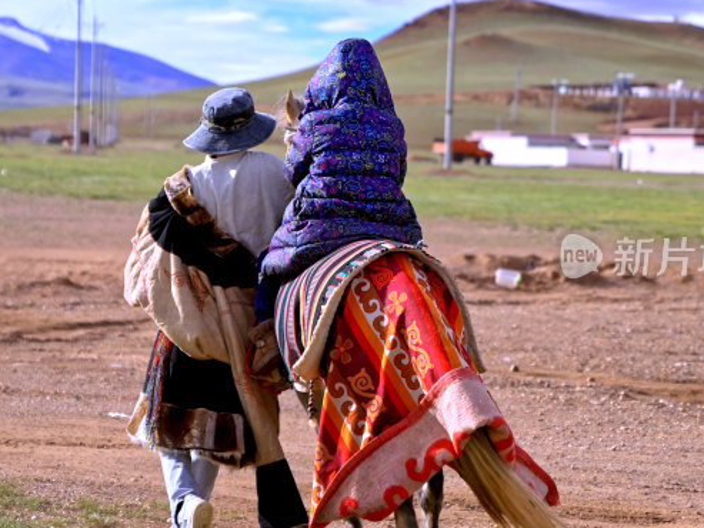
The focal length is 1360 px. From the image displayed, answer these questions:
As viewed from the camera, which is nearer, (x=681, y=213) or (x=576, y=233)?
(x=576, y=233)

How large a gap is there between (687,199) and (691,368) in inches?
1100

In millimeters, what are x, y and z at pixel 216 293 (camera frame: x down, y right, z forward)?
(124, -575, 5738)

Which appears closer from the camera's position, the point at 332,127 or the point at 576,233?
the point at 332,127

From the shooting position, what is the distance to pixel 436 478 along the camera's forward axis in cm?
510

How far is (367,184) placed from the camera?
5.41 metres

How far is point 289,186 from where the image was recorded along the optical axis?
19.1 ft

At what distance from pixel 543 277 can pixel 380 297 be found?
39.2 ft

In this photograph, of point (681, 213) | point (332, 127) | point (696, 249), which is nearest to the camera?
point (332, 127)

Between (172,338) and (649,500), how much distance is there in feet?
9.62

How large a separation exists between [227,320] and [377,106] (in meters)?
1.10

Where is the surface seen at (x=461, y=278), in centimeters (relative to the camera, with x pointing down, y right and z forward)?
(18, 135, 1676)

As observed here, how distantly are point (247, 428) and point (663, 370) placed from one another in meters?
6.43

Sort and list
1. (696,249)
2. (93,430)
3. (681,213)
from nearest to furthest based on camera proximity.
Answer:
(93,430) → (696,249) → (681,213)

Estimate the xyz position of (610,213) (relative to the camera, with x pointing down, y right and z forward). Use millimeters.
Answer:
(-1121, 5706, 30191)

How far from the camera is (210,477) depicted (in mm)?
5863

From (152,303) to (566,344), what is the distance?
7161mm

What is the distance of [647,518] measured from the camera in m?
6.76

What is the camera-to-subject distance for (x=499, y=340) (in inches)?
490

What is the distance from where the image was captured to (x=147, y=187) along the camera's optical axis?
109ft

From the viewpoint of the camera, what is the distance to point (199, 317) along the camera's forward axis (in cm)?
567

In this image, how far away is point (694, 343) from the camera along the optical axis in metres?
12.7
